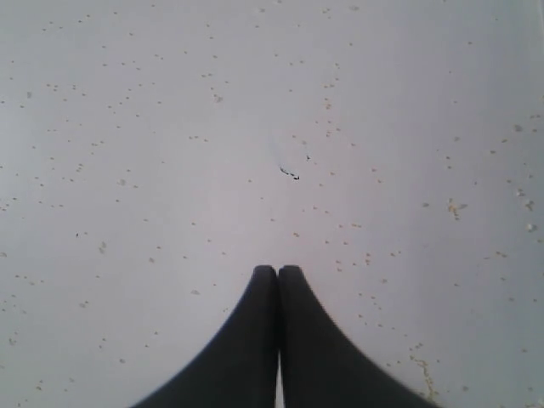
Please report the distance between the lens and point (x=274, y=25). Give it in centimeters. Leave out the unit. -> 29.5
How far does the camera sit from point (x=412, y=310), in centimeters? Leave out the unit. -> 25.9
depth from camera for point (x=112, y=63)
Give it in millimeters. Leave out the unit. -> 322
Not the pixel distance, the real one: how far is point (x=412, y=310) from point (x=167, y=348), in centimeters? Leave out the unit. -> 16.7
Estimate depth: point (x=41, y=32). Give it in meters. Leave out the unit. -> 0.339
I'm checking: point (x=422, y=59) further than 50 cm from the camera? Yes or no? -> no
